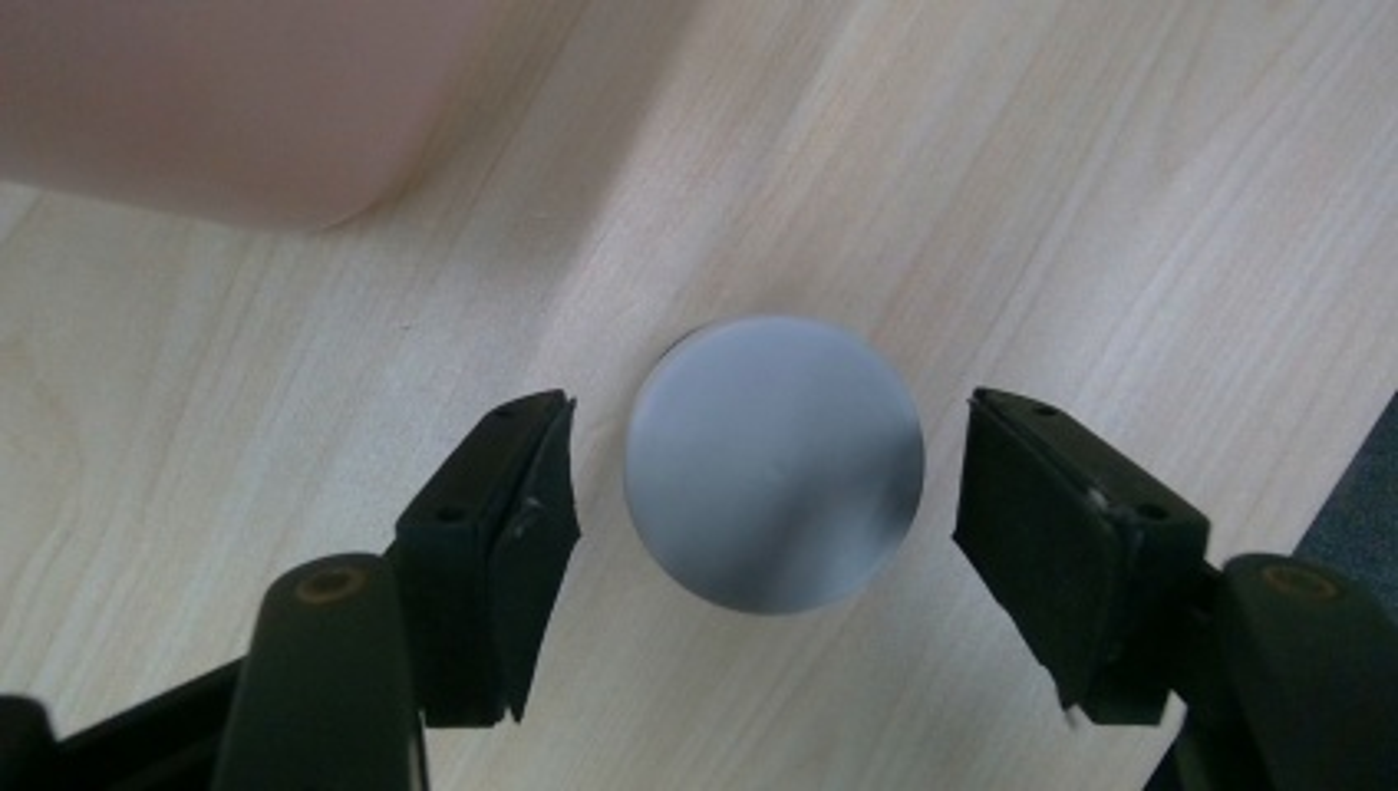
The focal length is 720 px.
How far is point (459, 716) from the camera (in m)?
0.072
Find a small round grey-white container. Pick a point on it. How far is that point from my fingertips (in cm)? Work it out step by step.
Where the fingertips would meet: pixel (760, 443), depth ~ 11.4 cm
Small round grey-white container: pixel (769, 463), depth ~ 9.1 cm
Ahead = object depth - fingertip depth = 9.1 - 11.4 = -2.3 cm
Right of the fingertips ~ -0.1 cm
Down from the fingertips ~ 0.1 cm
Total distance = sqrt(ahead**2 + right**2 + down**2) = sqrt((-2.3)**2 + (-0.1)**2 + 0.1**2) = 2.3 cm
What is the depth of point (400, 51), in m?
0.117
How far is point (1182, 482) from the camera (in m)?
0.158
